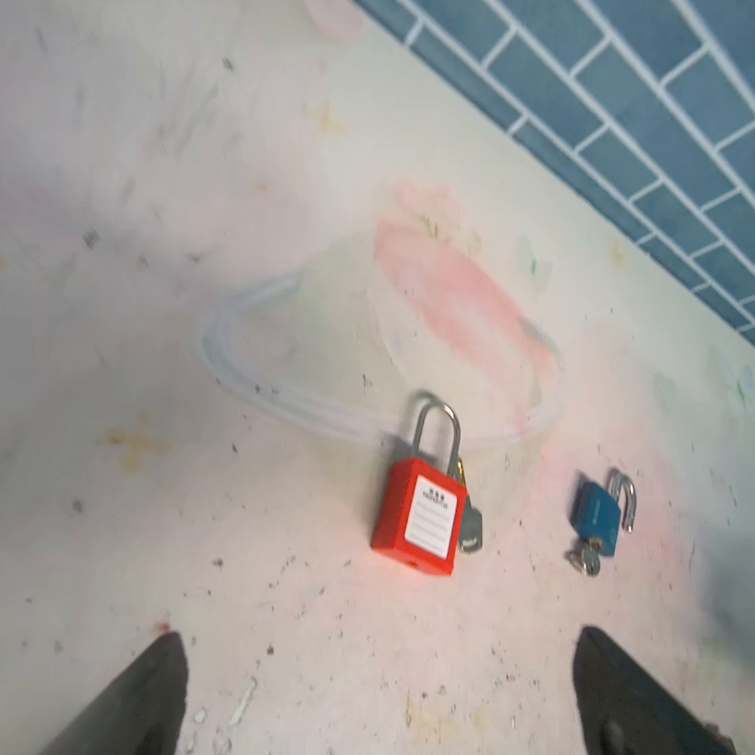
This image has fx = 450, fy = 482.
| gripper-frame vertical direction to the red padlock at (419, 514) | Down. |
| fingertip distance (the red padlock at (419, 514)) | 13.2 cm. |
